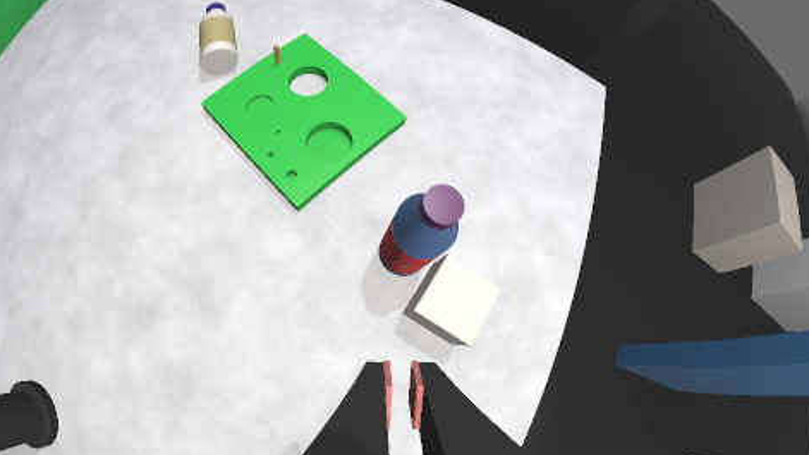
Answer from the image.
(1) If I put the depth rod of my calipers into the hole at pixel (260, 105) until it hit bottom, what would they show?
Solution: About 4 mm
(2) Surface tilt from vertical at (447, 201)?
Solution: About 90°
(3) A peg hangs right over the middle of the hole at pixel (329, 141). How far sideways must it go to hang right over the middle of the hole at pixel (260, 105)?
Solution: About 100 mm
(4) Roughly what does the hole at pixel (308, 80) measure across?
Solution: About 50 mm
